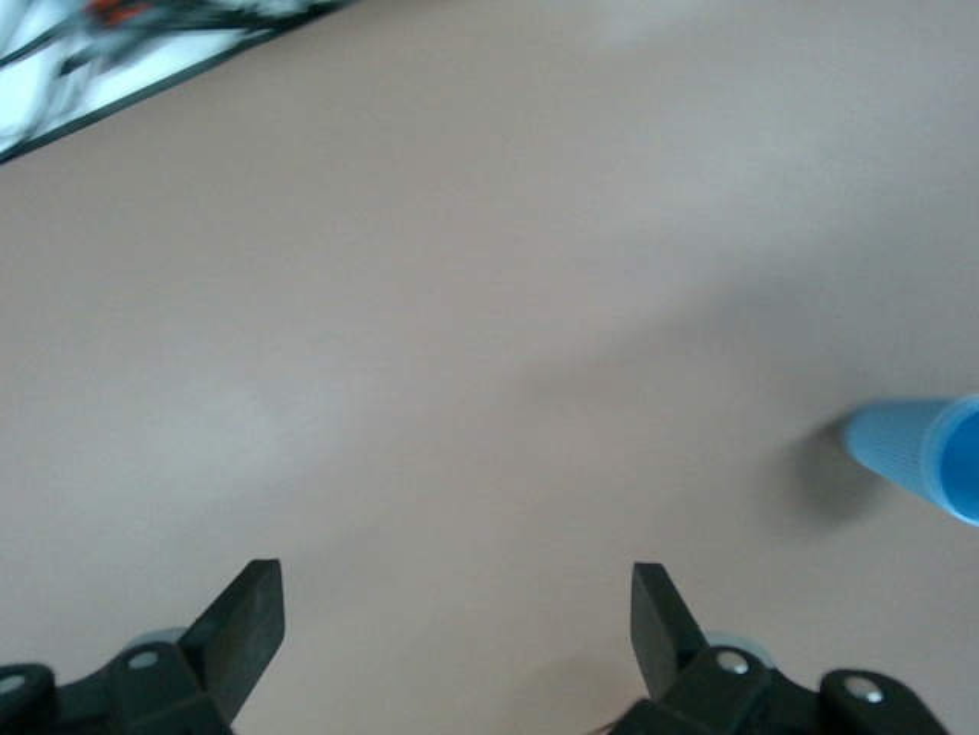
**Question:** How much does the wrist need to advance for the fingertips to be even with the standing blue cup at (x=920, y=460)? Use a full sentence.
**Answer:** To be level with the standing blue cup at (x=920, y=460), the gripper must still advance 21.0 cm.

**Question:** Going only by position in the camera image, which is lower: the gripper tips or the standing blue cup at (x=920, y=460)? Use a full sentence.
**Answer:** In the camera image, the gripper tips appear lower than the standing blue cup at (x=920, y=460).

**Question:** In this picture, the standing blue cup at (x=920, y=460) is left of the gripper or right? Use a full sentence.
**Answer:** With the gripper as reference, the standing blue cup at (x=920, y=460) sits to the right.

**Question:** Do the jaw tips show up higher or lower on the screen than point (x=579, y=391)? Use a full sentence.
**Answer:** The jaw tips are lower in the photo.

